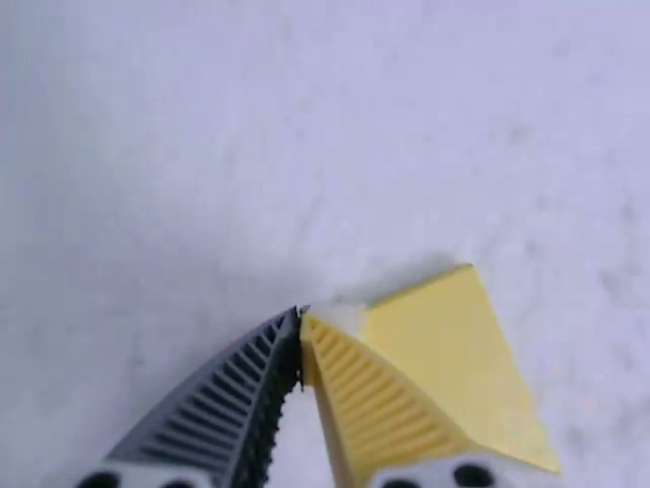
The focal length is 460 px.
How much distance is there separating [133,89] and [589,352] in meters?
0.162

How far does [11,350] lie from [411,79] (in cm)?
14.5

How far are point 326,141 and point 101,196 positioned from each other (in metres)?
0.070

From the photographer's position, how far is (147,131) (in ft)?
0.460

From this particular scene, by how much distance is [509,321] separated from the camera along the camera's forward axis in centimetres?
14.2

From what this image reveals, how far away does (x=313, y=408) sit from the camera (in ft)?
0.449

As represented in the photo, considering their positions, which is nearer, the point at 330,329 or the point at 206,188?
the point at 330,329

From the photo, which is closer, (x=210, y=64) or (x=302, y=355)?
(x=302, y=355)

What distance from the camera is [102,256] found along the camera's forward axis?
137mm

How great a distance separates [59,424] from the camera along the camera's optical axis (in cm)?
13.3

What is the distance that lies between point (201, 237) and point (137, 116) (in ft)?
0.137

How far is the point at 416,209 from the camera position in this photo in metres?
0.143

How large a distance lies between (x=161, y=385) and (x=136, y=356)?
11 millimetres

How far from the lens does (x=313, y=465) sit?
0.136 m

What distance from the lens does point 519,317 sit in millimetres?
142

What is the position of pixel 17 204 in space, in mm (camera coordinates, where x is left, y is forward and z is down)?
(91, 137, -12)

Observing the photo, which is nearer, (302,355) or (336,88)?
(302,355)

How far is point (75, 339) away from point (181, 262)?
37mm

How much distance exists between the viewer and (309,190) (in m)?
0.141

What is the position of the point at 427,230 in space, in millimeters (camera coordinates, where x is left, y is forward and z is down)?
(-32, 142, -4)

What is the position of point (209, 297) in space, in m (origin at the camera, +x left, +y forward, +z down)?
(0.035, 0.138, 0.016)
